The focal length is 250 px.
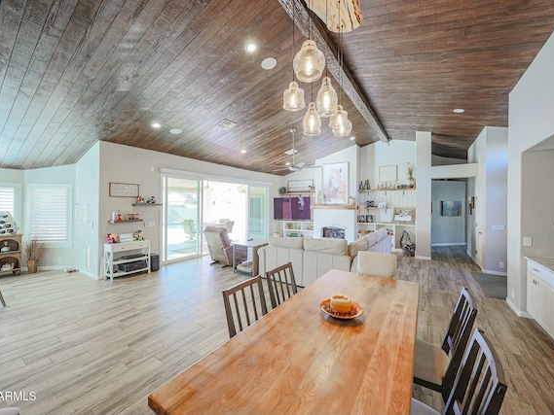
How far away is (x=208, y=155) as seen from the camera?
655 cm

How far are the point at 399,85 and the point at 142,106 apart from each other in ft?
13.4

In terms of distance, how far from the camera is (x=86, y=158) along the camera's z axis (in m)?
5.22

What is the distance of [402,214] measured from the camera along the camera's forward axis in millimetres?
7889

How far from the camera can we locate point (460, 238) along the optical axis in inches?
372

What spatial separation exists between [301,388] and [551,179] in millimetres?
4084

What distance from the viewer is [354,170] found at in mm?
8228

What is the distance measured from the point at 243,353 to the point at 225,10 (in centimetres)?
306

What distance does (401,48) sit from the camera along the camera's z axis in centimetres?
307

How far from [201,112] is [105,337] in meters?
3.51

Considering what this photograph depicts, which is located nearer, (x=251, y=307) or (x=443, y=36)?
(x=443, y=36)

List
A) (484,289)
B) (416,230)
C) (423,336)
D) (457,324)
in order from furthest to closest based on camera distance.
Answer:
(416,230) → (484,289) → (423,336) → (457,324)

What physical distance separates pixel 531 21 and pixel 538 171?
5.75 ft

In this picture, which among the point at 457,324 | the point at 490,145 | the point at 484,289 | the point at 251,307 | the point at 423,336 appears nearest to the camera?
the point at 457,324

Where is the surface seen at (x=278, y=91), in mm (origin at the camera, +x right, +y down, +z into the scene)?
(35, -1959, 4288)

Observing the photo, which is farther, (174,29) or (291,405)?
(174,29)

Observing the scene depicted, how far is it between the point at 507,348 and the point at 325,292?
216 cm

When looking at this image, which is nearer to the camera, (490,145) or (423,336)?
(423,336)

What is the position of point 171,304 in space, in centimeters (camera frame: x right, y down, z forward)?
(-153, 142, 370)

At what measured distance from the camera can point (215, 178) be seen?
7238 mm

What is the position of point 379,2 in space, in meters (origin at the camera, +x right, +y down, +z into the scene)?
(0.98, -1.96, 2.42)

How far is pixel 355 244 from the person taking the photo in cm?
419

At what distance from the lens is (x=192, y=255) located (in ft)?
22.0
